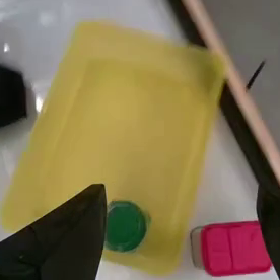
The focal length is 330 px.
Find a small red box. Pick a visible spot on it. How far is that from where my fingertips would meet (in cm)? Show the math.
Where the fingertips would meet: at (186, 197), depth ≈ 10.9 cm
Small red box: at (234, 247), depth ≈ 30.7 cm
Forward = object depth - fingertip depth = 30.7 - 10.9 = 19.8 cm
Right of the fingertips ≈ 6.4 cm
Down from the fingertips ≈ 8.0 cm
Straight-line distance = √(forward² + right² + down²) = √(19.8² + 6.4² + 8.0²) = 22.3 cm
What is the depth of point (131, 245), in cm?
27.5
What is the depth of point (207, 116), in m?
0.41
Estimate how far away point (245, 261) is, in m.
0.30
